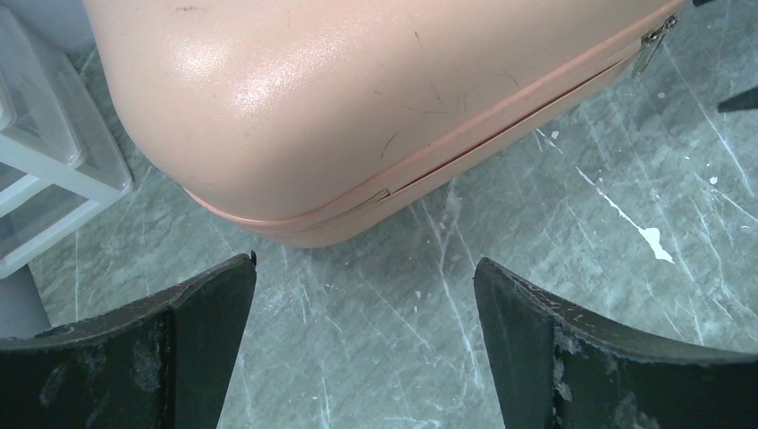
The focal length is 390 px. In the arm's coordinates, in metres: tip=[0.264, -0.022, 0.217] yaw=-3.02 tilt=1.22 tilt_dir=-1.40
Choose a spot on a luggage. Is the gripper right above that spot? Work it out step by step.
Luggage: at (311, 107)
Spot straight below the gripper: (402, 312)
Gap right in the picture ≈ -0.026 m
Gap up in the picture ≈ 0.072 m
Picture right, in the arm's axes = (cos(yaw), sin(yaw)) = (cos(-3.02), sin(-3.02)) = (-0.993, -0.121)
Picture up, in the arm's axes = (-sin(yaw), cos(yaw)) = (0.121, -0.993)
Move = gap right × picture right + gap up × picture up = -0.026 × (-0.993, -0.121) + 0.072 × (0.121, -0.993) = (0.035, -0.068) m
Target = tip + move = (0.264, -0.022) + (0.035, -0.068) = (0.299, -0.090) m
Distance to move = √(0.035² + (-0.068)²) = 0.076 m
Lined up (within 0.02 m)? 0.076 ≥ 0.02, so no
